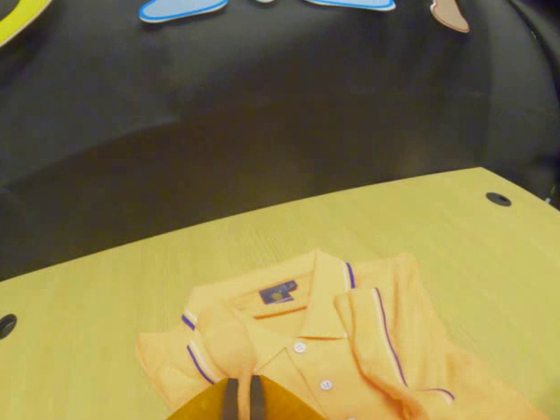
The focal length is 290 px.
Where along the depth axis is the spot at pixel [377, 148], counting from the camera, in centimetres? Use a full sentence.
The estimated depth of the spot at pixel [377, 148] from the camera is 30.3 centimetres.
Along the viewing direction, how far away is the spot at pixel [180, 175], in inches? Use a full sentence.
The spot at pixel [180, 175] appears at a camera distance of 10.3 inches.
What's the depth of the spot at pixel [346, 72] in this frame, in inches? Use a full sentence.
The distance from the camera to the spot at pixel [346, 72] is 9.9 inches.
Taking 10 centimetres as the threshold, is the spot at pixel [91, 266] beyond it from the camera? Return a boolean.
true
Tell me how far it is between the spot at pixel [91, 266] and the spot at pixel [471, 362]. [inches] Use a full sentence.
The direct distance between the spot at pixel [91, 266] and the spot at pixel [471, 362] works out to 14.4 inches.
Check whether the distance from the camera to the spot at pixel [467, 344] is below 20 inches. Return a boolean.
true
